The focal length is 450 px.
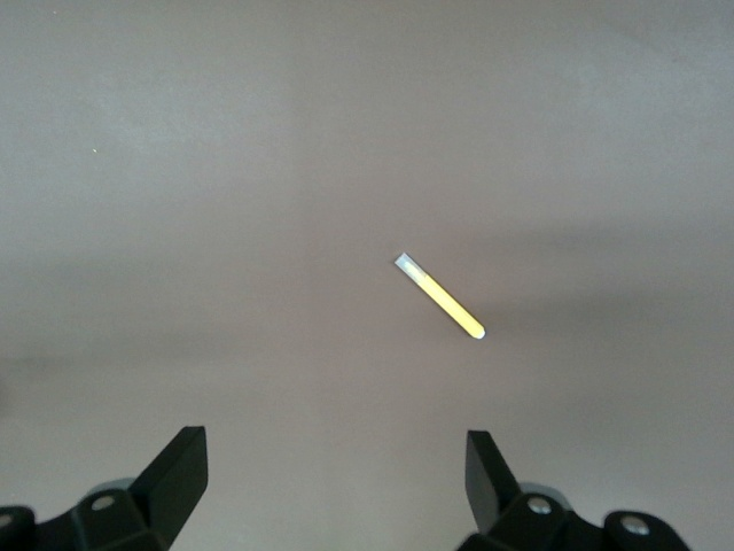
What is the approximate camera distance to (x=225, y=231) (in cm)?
48.8

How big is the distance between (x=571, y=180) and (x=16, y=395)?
699mm

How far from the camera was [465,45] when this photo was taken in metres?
0.44

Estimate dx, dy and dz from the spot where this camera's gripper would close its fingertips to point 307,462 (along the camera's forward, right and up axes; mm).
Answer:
(398, -68, -175)

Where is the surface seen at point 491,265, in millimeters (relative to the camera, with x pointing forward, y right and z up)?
(495, 136, 13)

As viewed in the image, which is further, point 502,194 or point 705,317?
point 705,317

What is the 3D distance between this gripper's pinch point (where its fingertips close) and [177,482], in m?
0.06

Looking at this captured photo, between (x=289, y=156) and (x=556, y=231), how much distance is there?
11.79 inches

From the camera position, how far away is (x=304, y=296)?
50.6 centimetres

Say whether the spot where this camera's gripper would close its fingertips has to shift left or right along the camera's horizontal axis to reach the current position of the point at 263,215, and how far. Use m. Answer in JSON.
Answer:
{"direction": "left", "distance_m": 0.105}

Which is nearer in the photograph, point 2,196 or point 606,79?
point 606,79

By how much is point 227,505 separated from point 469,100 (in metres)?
0.57

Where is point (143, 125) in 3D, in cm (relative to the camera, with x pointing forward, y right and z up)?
(46.1, -23.6, 15.9)

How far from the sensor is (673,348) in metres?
0.52

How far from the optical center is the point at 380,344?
520 mm

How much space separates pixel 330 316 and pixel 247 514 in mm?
302

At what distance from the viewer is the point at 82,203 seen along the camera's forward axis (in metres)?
0.48

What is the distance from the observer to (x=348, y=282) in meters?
0.50

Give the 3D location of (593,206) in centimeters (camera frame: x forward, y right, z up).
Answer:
(47.7, 24.2, 7.7)

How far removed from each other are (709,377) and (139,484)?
62.4cm

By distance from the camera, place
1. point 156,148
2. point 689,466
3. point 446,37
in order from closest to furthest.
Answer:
point 446,37 < point 156,148 < point 689,466

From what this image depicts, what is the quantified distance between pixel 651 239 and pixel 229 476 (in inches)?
22.86

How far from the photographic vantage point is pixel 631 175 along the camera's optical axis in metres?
0.47

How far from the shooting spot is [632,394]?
0.53 metres

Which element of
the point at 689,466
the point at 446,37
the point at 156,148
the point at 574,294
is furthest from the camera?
the point at 689,466

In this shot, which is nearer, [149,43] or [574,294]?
[149,43]

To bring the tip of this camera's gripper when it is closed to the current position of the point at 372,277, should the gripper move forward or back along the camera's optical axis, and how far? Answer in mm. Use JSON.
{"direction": "forward", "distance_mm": 336}
